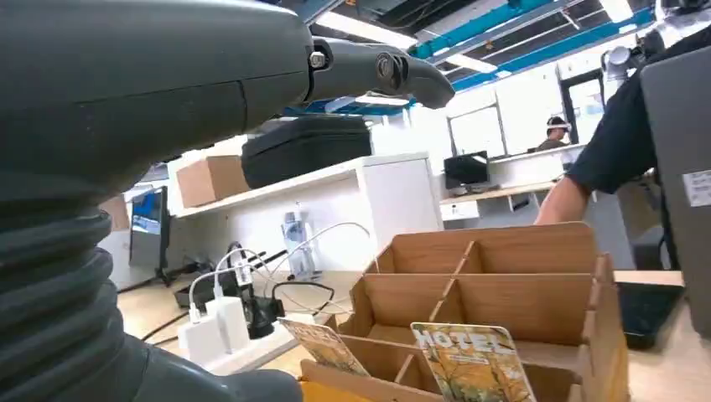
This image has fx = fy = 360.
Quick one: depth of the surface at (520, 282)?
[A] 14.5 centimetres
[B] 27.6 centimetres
B
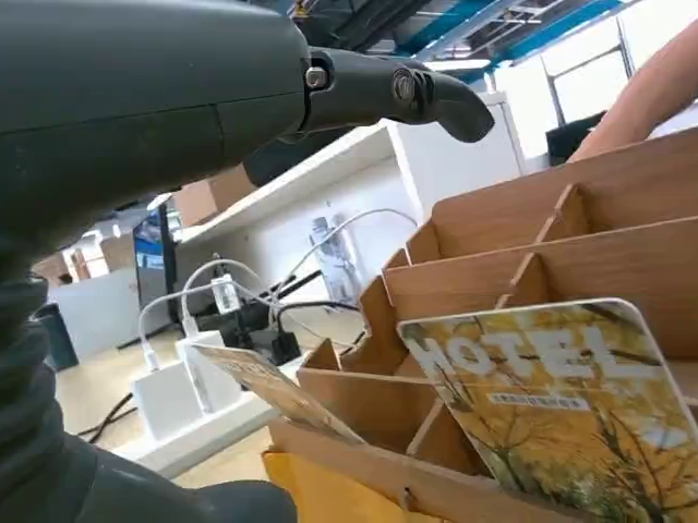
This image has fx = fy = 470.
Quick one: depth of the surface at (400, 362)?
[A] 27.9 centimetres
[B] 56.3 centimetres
A
